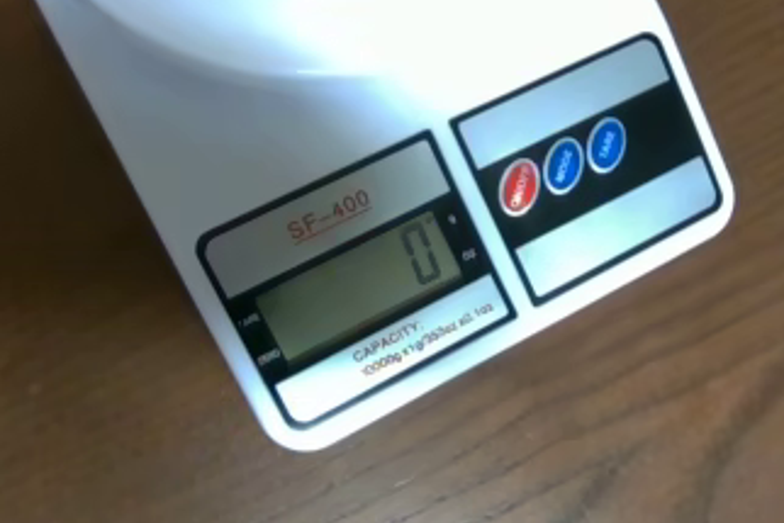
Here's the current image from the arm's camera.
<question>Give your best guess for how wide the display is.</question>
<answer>2.0 cm</answer>
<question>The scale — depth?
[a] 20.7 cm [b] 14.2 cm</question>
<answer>a</answer>
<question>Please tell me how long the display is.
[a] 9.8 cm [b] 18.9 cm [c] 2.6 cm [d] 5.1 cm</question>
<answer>d</answer>
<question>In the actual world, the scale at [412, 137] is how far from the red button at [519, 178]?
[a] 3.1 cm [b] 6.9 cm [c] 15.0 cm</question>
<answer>a</answer>
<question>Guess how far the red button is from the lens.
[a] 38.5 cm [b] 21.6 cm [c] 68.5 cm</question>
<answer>b</answer>
